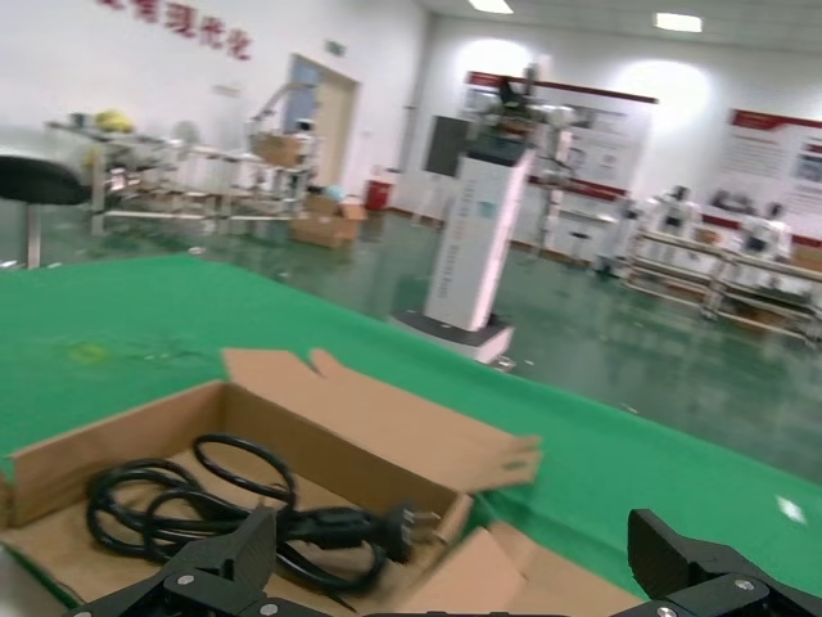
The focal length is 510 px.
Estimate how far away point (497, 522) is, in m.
0.419
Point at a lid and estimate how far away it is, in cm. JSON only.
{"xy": [441, 444], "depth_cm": 49.9}
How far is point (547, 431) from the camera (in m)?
0.612
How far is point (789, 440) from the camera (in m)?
2.845
